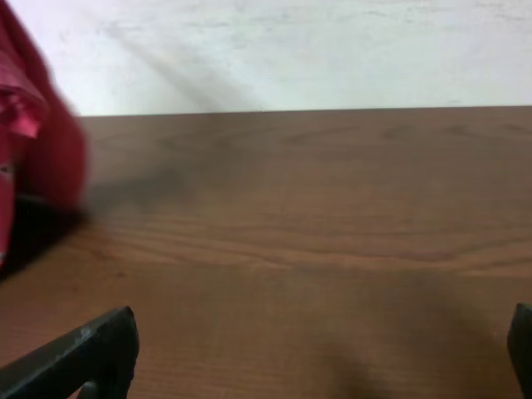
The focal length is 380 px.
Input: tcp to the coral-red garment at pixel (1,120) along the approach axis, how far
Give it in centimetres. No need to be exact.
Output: The coral-red garment at pixel (1,120): 18 centimetres.
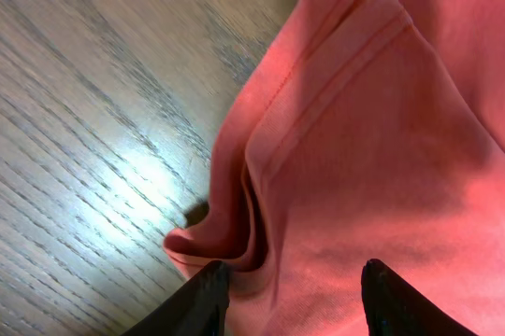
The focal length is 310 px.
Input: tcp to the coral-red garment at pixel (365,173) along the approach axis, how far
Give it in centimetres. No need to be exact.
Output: The coral-red garment at pixel (365,173): 5 centimetres.
